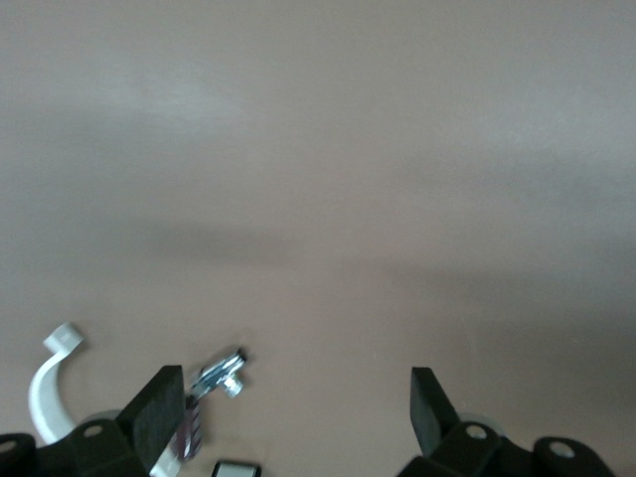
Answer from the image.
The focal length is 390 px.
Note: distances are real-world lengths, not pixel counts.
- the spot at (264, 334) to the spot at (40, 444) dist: 30.0 centimetres
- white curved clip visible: 1
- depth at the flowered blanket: Not found
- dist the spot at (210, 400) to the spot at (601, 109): 44.0 centimetres
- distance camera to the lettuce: No lettuce visible
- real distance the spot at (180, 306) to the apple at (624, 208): Not visible
